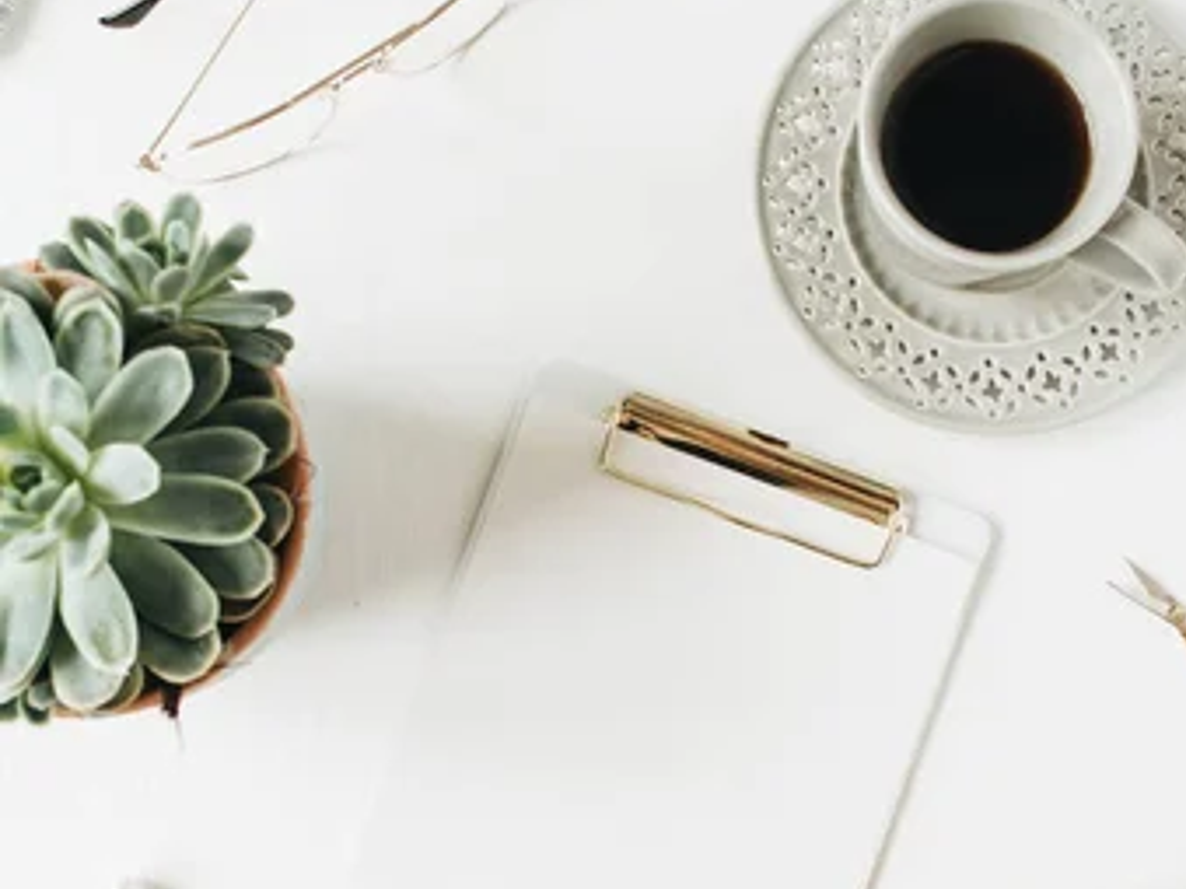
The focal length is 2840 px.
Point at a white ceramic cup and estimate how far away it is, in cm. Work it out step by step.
Pixel: (1110, 152)
Opposite edges: (911, 26), (1159, 292)
Apparent span = √((1159 - 911)² + (292 - 26)²) = 364 px
Actual span ≈ 10.7 cm
Depth = focal length × actual span / apparent span = 2840 × 10.7 / 364 = 83.5 cm
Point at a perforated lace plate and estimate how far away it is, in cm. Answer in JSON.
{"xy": [991, 327], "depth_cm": 88.1}
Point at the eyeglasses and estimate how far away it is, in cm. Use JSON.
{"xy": [369, 61], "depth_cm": 89.6}
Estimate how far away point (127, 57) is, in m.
0.907
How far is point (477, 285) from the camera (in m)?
0.902
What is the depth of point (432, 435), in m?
0.901
